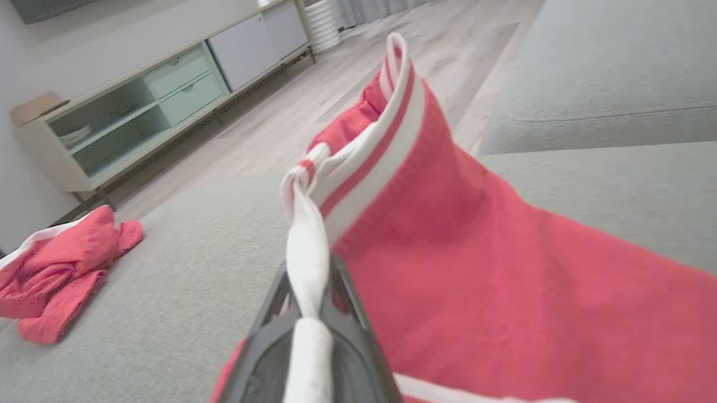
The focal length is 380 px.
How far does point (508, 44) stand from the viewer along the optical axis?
1.82m

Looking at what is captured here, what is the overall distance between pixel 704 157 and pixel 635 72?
0.713 ft

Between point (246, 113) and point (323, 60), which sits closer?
point (246, 113)

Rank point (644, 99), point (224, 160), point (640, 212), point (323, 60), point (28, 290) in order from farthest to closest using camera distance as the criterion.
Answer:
point (323, 60), point (224, 160), point (644, 99), point (28, 290), point (640, 212)

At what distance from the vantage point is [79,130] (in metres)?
1.71

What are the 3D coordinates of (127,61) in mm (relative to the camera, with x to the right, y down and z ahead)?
(-1276, -783, 2044)

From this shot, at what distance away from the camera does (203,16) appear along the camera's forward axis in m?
2.45

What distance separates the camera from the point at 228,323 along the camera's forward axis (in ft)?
0.79

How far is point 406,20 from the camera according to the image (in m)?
3.19

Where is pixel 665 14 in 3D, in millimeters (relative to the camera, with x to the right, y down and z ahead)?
(356, -216, 497)

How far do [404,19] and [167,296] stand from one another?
3.41 metres

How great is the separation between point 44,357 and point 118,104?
2.00 metres

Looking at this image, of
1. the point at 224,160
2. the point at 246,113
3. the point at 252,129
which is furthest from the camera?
the point at 246,113

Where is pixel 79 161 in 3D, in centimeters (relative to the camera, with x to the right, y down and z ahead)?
(-134.8, -20.1, 172.2)

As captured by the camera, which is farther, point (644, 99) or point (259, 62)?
point (259, 62)

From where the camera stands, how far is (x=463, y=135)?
47.69 inches

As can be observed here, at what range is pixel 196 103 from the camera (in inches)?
83.93

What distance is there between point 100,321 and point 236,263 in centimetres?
13.3

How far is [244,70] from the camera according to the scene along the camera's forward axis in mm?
2401

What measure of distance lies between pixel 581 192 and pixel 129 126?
7.189ft

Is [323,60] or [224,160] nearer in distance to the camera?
[224,160]

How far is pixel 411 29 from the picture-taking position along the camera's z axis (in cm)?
285.0

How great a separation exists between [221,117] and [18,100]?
44.16 inches
